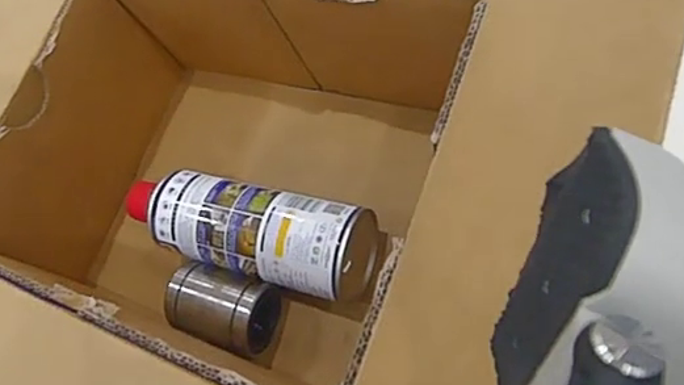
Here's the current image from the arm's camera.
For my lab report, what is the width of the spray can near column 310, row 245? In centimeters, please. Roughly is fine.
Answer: 6cm.
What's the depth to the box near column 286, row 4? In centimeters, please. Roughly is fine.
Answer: 41cm.
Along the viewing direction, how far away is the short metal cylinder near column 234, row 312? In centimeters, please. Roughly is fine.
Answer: 42cm.
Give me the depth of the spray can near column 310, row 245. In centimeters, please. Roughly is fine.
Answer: 40cm.
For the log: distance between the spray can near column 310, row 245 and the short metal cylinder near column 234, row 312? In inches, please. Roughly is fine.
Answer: 3in.
